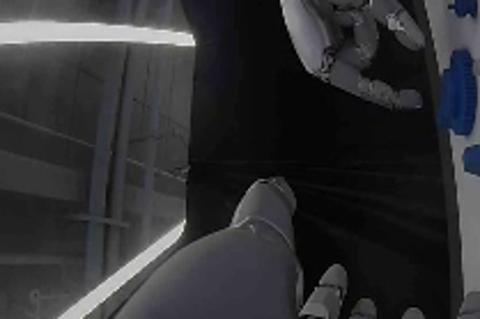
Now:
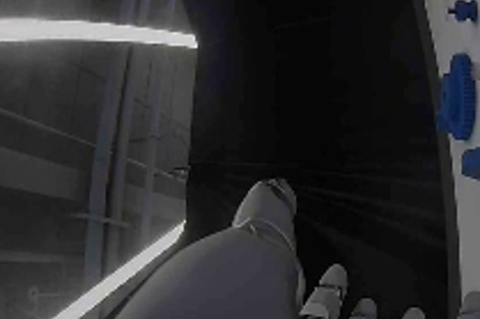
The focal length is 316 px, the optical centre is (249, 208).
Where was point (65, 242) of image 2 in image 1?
[66, 243]
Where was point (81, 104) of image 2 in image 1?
[80, 105]
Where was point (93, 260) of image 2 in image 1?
[93, 261]
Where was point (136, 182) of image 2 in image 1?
[136, 182]
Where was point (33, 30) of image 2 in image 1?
[30, 33]
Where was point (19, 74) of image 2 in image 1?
[17, 77]
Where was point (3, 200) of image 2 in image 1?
[3, 203]
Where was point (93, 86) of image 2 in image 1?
[91, 86]
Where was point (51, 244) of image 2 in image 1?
[52, 246]
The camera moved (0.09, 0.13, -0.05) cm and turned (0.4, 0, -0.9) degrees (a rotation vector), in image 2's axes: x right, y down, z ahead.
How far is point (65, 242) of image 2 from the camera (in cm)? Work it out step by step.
Match in image 1: (66, 243)
Lens distortion: too large to triangulate
Estimated depth ≈ 209.4 cm
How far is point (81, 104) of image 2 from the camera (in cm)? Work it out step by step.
Match in image 1: (80, 105)
Lens distortion: too large to triangulate
Estimated depth ≈ 222.8 cm
